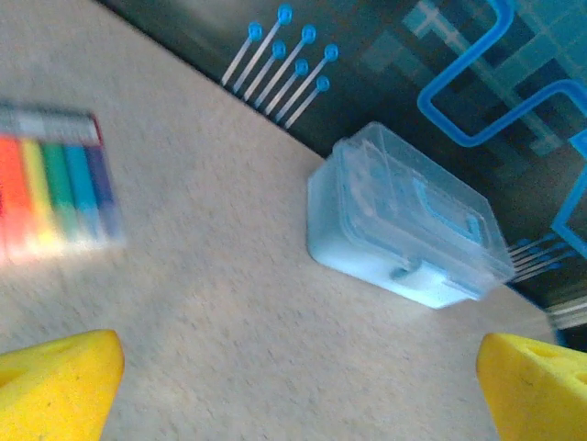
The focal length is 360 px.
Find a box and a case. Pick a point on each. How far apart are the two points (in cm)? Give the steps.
Box: at (404, 231), depth ≈ 38.7 cm
Case: at (55, 188), depth ≈ 27.5 cm
Gap across the image ≈ 30.7 cm
Depth gap = 38.7 - 27.5 = 11.2 cm
Distance = √(gap across the image² + depth gap²) = √(30.7² + 11.2²) = 32.7 cm
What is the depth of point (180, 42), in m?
0.465
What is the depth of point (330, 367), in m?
0.367
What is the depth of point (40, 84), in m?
0.328
